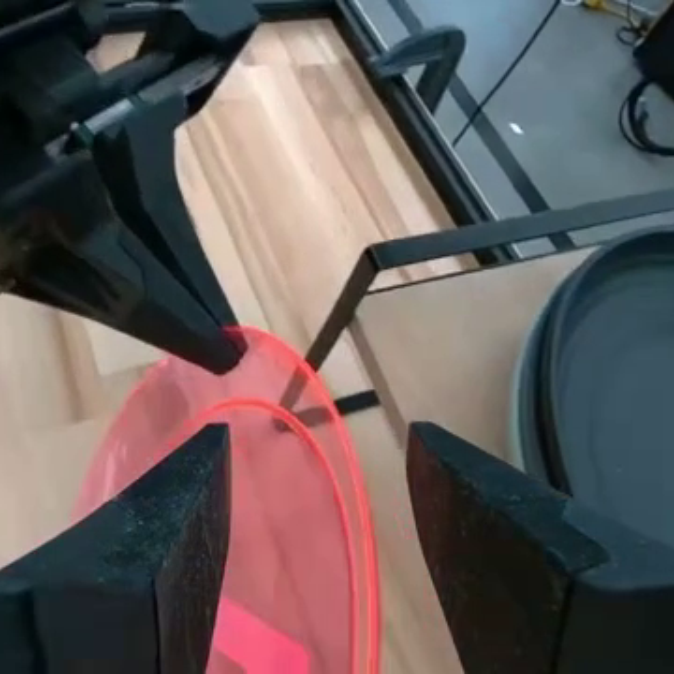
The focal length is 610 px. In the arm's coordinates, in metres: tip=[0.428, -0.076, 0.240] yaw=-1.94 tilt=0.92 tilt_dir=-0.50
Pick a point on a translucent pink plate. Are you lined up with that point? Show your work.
Translucent pink plate: at (296, 624)
Going straight down, the gripper lands at: (267, 534)
Offset right in the picture ≈ 0.006 m
Offset up in the picture ≈ -0.023 m
Picture right, in the arm's axes = (cos(yaw), sin(yaw)) = (cos(-1.94), sin(-1.94)) = (-0.361, -0.933)
Picture up, in the arm's axes = (-sin(yaw), cos(yaw)) = (0.933, -0.361)
Move = offset right · picture right + offset up · picture up = 0.006 · (-0.361, -0.933) + (-0.023) · (0.933, -0.361) = (-0.024, 0.003) m
Target = tip + move = (0.428, -0.076) + (-0.024, 0.003) = (0.404, -0.073) m
Length of the move = √((-0.024)² + 0.003²) = 0.024 m
Lined up (within 0.02 m)? 0.024 ≥ 0.02, so no
